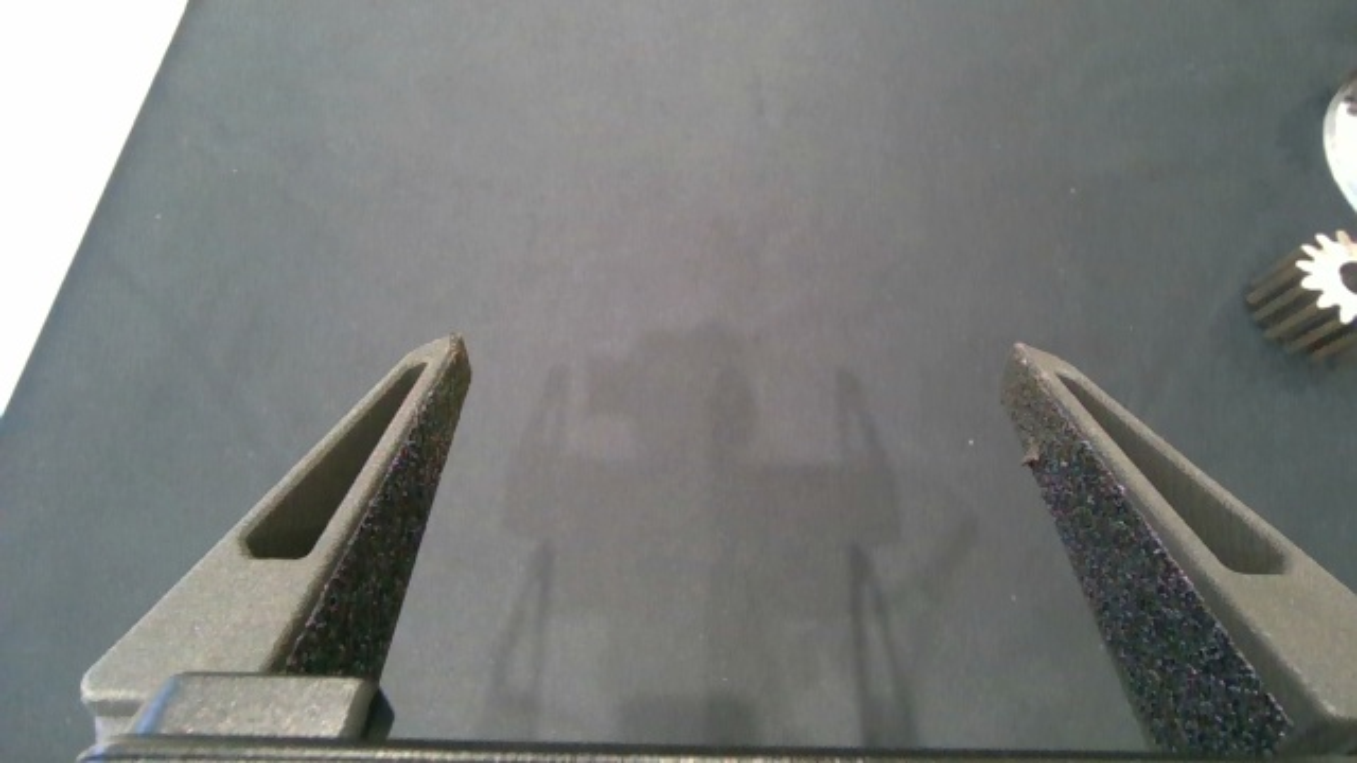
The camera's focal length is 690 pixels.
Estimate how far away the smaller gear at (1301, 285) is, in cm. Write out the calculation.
Actual size: about 3.9 cm
Endpoints: (1301, 246), (1301, 350)
Size in pixels = 350 - 246 = 104 px
Depth = focal length * actual size / size in pixels = 690 * 3.9 / 104 = 25.9 cm
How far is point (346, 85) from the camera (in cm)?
31.8
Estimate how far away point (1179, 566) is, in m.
0.078
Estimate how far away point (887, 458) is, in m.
0.247
